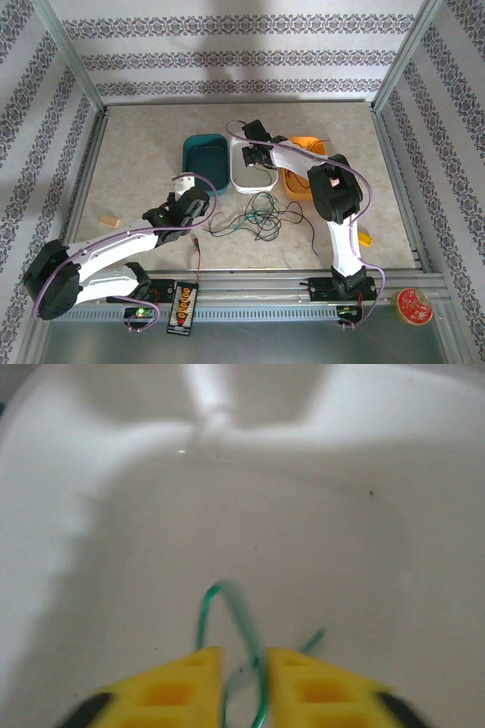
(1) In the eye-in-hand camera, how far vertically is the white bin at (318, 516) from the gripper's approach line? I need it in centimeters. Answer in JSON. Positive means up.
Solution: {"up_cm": 2.7}
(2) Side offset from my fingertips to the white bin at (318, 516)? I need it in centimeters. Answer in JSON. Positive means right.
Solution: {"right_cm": 3.4}
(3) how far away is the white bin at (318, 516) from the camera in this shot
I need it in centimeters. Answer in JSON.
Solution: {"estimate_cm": 13.6}
